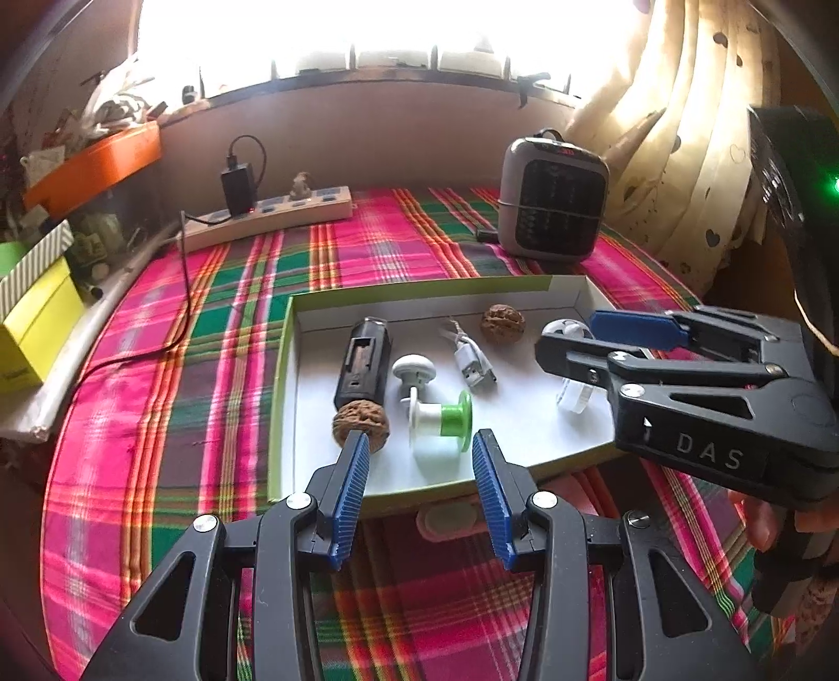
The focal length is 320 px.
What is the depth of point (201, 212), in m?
0.462
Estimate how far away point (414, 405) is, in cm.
15.3
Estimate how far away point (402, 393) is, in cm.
19.9
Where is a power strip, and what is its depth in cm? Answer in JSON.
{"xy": [330, 204], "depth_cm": 37.3}
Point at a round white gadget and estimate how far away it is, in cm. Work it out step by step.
Pixel: (415, 370)
Opposite edges: (403, 356), (425, 384)
Span in pixels = √((425 − 403)² + (384 − 356)²) = 36 px
True span ≈ 2.1 cm
Depth = focal length × true span / span in pixels = 320 × 2.1 / 36 = 18.7 cm
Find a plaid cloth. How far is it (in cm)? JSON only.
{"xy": [161, 443], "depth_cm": 16.1}
